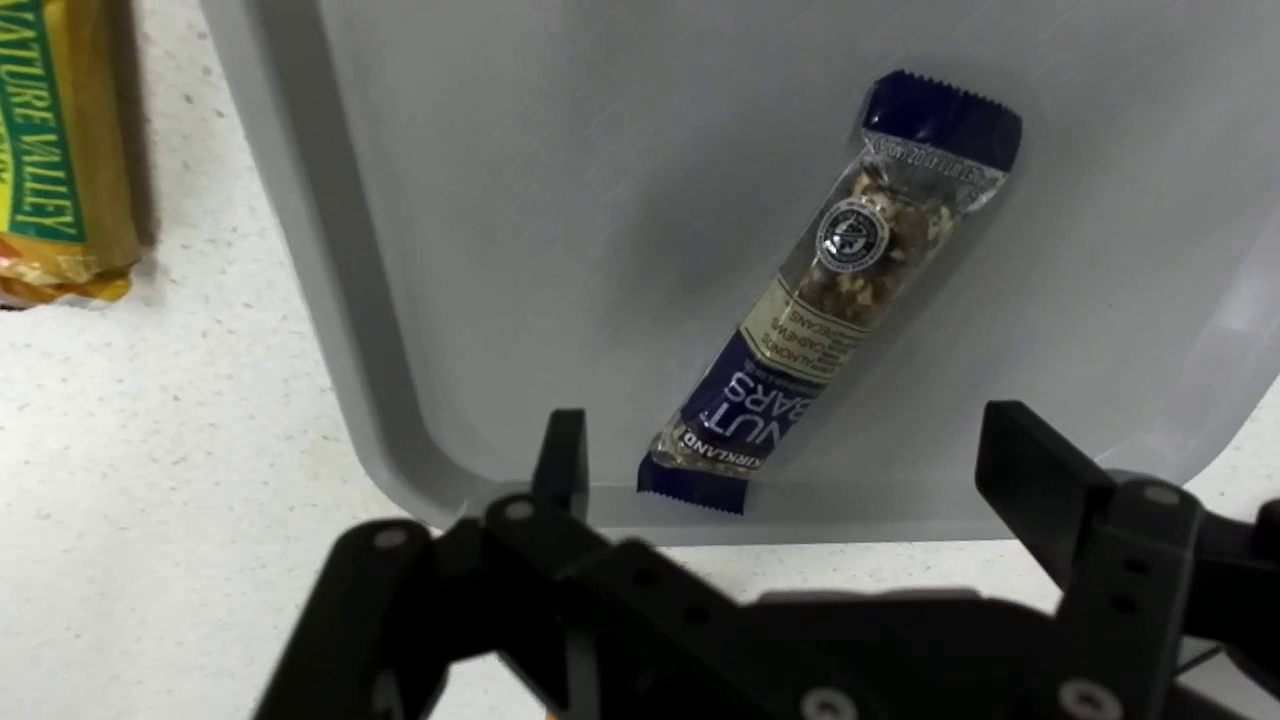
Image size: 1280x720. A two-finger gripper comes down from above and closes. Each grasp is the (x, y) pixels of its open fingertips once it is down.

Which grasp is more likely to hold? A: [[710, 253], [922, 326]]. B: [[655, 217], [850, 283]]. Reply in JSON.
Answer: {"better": "A", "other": "finger_hits_object"}

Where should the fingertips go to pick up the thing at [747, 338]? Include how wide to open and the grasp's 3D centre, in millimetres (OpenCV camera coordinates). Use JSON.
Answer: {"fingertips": [[721, 291], [867, 349]], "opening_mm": 55, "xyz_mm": [48, -10, 232]}

